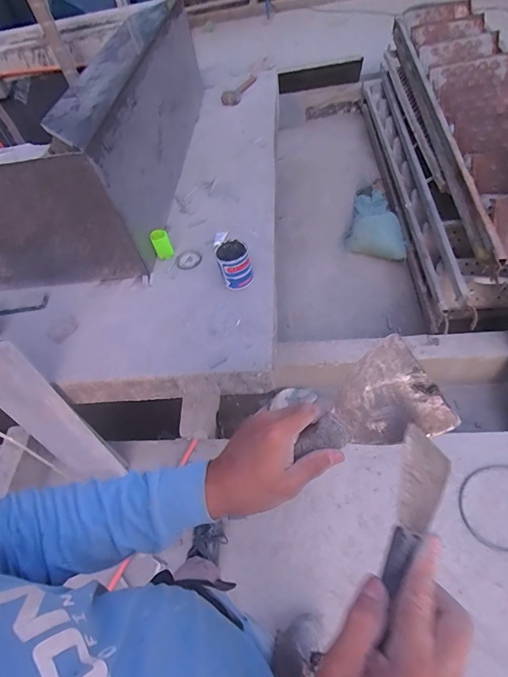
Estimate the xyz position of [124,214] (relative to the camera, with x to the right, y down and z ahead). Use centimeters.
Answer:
(-41.7, -39.8, 118.0)

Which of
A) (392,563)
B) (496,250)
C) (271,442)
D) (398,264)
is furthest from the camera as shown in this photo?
(398,264)

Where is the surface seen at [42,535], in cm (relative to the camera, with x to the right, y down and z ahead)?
(-18.4, 17.1, 32.0)

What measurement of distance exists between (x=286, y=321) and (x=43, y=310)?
48.67 inches

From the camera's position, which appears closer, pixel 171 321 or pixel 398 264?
pixel 171 321

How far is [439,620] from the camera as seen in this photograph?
0.242 meters

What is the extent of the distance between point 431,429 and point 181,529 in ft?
0.789

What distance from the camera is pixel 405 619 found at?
0.228 m

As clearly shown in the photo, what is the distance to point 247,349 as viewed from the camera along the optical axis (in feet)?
3.443

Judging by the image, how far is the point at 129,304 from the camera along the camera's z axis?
1.213m

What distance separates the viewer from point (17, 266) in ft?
4.407

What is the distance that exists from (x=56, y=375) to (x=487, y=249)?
1.548 m

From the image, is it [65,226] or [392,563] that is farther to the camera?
[65,226]

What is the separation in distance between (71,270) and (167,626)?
127.2 cm

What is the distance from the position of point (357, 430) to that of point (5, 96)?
2808 mm

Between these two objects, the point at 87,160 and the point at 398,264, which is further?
the point at 398,264

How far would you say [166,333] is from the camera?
1120 millimetres

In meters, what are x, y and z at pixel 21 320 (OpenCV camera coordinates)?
(-0.817, -0.064, 1.295)

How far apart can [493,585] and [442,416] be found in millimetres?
1211

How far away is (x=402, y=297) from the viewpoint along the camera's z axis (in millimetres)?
2071

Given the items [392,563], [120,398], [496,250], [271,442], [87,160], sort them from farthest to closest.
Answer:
[496,250] → [120,398] → [87,160] → [271,442] → [392,563]

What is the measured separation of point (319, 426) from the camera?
0.348m

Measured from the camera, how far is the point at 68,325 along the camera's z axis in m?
1.246
